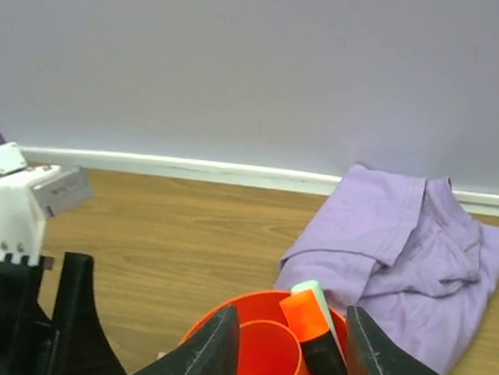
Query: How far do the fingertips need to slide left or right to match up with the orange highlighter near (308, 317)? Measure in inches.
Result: From here, 0.2 inches to the right.
